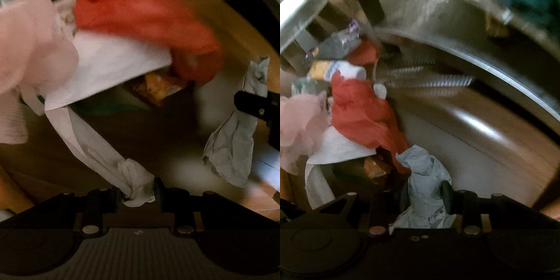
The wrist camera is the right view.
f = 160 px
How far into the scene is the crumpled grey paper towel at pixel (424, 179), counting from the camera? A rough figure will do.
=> 13cm.
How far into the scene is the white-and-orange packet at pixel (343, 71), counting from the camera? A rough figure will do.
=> 25cm.
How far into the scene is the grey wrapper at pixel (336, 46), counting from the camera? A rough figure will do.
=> 24cm.
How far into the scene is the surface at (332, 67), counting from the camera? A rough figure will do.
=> 25cm.
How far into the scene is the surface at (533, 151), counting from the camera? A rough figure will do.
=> 24cm.
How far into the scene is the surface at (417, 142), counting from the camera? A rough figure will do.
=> 26cm.
